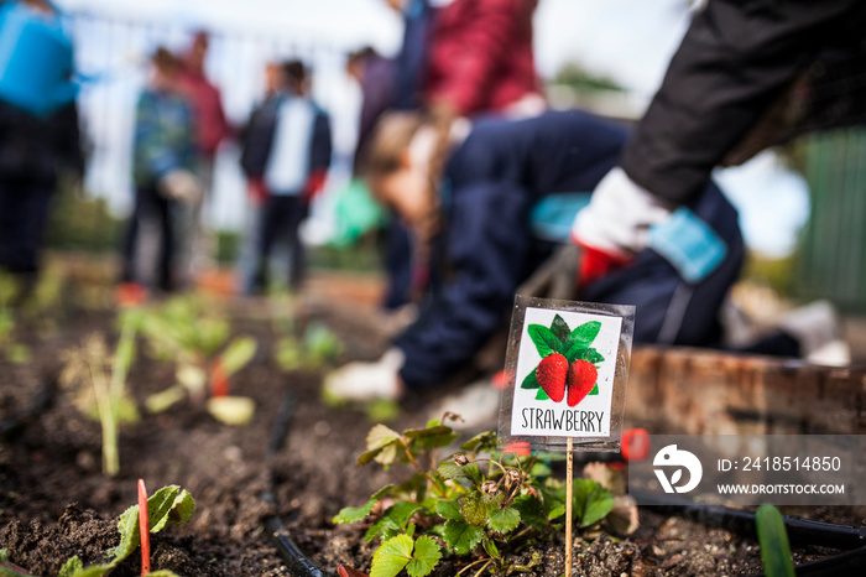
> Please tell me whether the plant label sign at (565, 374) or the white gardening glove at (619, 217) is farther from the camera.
The white gardening glove
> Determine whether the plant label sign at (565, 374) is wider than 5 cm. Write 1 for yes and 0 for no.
1
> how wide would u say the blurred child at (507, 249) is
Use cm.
39.6 cm
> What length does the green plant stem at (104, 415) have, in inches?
5.6 in
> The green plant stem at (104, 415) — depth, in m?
0.835 m
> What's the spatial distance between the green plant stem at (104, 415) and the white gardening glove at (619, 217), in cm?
65.7 cm
